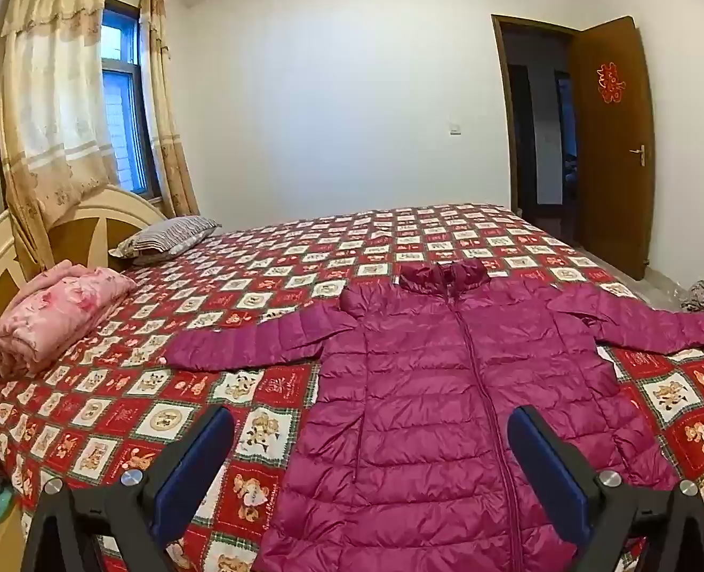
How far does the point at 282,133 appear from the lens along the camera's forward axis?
7.524 feet

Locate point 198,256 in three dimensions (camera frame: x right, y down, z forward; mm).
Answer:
(-694, -142, 1372)

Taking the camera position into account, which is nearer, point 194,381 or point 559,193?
point 194,381

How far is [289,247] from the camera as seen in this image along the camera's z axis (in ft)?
3.937

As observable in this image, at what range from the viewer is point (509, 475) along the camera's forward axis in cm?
25.4

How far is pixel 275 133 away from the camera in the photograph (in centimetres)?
229.1

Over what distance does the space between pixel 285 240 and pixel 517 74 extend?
154.35 inches

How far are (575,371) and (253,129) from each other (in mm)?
2572

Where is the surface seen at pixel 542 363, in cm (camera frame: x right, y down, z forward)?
(26.1, 10.3, 38.9)

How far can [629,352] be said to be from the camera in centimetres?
37.2

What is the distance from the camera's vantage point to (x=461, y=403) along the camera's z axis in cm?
35.8

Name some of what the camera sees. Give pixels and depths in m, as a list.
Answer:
- bedspread (271, 286): 0.878 m

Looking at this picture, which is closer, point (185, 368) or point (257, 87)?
point (185, 368)

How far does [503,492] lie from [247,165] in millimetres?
2620

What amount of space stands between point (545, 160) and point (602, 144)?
192.8cm

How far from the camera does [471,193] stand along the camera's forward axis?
242.3 centimetres

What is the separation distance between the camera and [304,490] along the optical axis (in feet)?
0.941
